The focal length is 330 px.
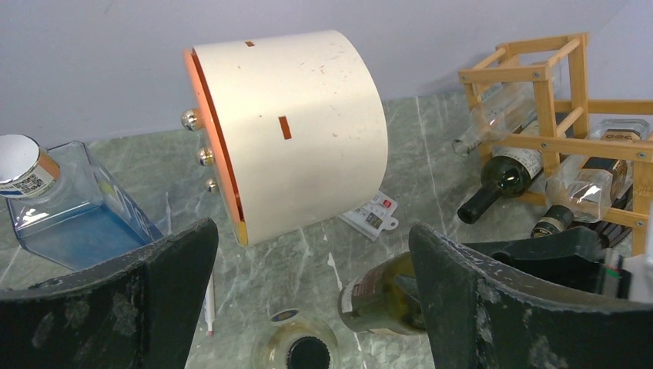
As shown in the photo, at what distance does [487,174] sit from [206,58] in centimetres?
43.5

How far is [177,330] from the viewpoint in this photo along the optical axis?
10.9 centimetres

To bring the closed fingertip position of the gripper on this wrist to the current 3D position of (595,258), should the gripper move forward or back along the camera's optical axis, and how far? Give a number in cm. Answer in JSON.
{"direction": "forward", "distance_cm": 3.1}

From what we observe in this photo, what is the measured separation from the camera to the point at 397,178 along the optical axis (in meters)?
0.590

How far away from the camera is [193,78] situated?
12.13 inches

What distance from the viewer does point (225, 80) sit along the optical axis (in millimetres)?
308

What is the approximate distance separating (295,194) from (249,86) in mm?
112

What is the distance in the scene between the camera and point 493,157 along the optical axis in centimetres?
54.8

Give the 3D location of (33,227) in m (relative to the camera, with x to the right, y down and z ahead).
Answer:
(-0.184, 0.026, 0.207)

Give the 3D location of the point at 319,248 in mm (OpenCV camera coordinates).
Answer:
(-10, 95, 511)

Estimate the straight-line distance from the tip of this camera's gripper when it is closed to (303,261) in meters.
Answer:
0.363

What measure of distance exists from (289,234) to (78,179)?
32.3cm

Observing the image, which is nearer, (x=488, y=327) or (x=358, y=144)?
(x=488, y=327)

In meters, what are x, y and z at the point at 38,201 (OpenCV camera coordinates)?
(-0.180, 0.010, 0.206)

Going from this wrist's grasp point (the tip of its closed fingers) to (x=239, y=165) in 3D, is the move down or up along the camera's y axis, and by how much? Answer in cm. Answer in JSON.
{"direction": "up", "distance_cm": 3.6}

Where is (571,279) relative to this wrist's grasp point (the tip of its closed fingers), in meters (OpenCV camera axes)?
(0.148, 0.036, 0.040)

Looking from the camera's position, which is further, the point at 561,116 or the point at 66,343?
the point at 561,116

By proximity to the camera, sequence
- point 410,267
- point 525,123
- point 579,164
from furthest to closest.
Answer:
point 525,123 → point 579,164 → point 410,267

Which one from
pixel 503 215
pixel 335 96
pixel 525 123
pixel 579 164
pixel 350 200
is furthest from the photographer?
pixel 503 215

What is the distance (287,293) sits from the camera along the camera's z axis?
1.556 ft

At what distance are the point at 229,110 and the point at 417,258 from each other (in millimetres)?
226

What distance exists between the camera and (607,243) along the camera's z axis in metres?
0.491

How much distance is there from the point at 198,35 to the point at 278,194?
0.895 feet

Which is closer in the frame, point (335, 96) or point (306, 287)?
point (335, 96)

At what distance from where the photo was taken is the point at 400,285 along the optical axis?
0.258 meters

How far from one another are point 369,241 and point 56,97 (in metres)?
0.499

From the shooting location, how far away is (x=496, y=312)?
75mm
